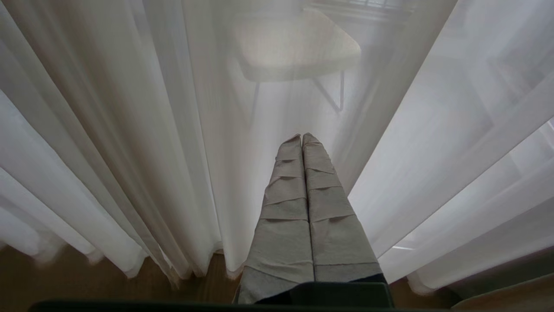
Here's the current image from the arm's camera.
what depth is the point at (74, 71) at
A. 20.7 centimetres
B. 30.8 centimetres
B. 30.8 centimetres
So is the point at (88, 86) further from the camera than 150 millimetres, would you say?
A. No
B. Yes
B. Yes
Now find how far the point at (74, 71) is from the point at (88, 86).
2.1 centimetres
